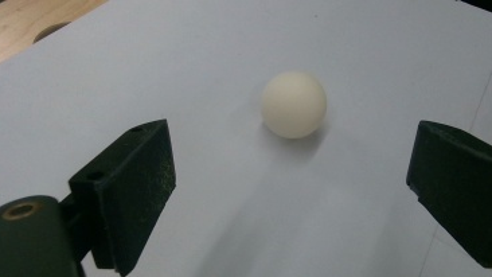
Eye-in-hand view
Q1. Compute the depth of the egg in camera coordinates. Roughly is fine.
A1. roughly 16 centimeters

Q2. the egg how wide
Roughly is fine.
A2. roughly 4 centimeters

